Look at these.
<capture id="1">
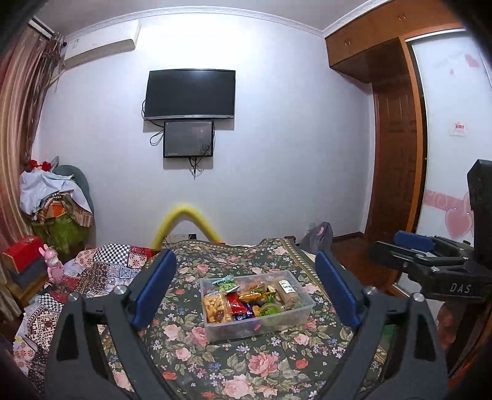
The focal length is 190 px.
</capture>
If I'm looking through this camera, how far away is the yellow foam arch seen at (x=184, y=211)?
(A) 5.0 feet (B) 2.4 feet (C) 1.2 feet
(A)

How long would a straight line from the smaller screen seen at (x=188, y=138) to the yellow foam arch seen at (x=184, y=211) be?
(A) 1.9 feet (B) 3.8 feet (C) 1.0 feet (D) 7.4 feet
(A)

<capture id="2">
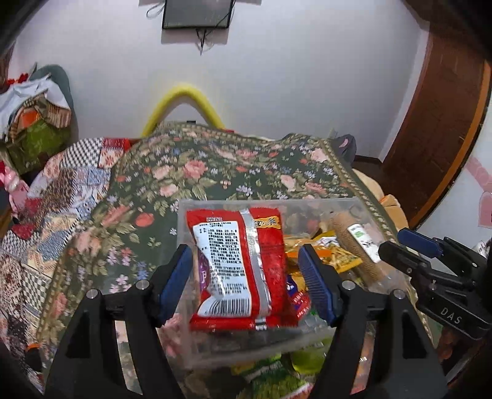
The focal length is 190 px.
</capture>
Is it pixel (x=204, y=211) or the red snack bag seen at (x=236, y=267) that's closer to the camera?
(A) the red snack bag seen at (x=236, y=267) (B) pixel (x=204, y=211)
(A)

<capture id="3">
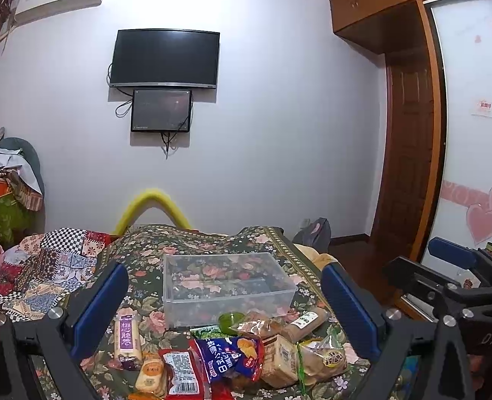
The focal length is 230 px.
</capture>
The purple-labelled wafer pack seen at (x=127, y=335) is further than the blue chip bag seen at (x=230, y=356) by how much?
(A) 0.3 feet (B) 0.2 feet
(B)

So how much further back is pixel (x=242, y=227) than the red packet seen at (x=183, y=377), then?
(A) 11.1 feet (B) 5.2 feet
(B)

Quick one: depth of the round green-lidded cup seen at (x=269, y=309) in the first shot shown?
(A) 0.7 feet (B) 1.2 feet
(B)

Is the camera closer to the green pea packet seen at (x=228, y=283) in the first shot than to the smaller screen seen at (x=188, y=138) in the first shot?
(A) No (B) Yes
(B)

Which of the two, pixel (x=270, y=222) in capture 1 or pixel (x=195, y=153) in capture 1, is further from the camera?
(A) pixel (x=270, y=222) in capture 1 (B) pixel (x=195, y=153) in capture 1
(A)

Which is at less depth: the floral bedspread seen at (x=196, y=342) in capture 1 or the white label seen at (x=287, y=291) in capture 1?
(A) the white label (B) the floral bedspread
(B)

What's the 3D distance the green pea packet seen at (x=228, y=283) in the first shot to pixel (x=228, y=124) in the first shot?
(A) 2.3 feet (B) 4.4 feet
(B)

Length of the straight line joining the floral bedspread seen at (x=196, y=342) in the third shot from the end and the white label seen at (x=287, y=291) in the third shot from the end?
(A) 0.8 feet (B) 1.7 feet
(A)

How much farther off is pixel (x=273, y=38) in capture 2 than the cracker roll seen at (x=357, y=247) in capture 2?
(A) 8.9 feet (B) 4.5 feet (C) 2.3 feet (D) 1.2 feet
(C)

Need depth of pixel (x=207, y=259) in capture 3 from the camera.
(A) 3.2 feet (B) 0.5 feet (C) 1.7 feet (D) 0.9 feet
(C)

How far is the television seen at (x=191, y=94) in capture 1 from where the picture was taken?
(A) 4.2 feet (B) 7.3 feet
(A)

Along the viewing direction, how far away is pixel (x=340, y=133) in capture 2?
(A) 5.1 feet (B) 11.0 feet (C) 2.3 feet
(A)

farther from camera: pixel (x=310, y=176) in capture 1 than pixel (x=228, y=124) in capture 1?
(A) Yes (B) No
(A)

